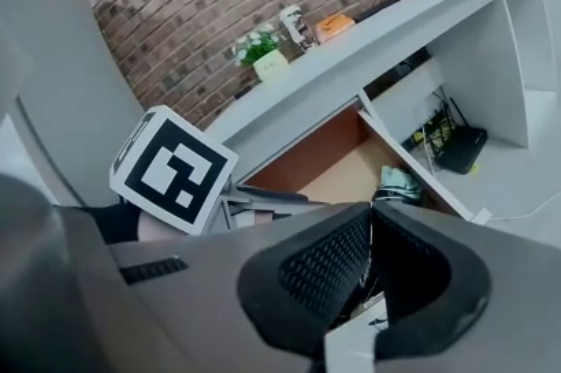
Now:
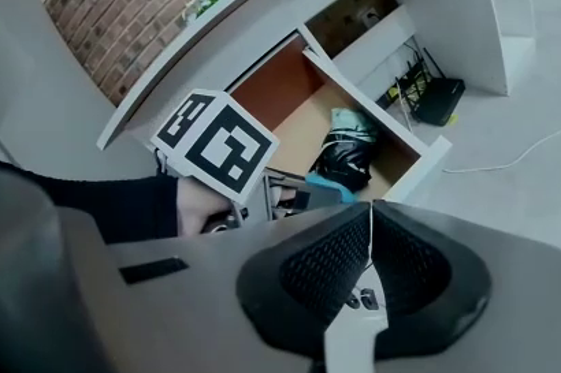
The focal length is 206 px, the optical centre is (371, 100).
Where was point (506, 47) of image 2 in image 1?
[529, 101]
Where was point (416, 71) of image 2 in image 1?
[441, 117]
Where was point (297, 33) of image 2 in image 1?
[357, 97]
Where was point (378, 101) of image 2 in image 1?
[405, 146]
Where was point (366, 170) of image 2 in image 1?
hidden
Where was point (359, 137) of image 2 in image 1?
[406, 194]
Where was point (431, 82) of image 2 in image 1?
[455, 130]
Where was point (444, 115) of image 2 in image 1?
[466, 164]
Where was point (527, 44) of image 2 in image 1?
[548, 98]
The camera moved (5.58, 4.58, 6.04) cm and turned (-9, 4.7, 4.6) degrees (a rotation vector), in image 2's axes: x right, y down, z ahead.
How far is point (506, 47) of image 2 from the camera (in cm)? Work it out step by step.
Same point in image 1: (529, 101)
Lens distortion: too large to triangulate
Depth ≈ 80.0 cm
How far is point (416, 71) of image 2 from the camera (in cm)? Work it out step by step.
Same point in image 1: (441, 117)
Lens distortion: small
With the camera's turn undone = (441, 117) rotated by (9, -4.7, -4.6) degrees = (423, 80)
Shift in y = 80 - 71 = 9 px, too small to triangulate
Depth ≈ 105.9 cm
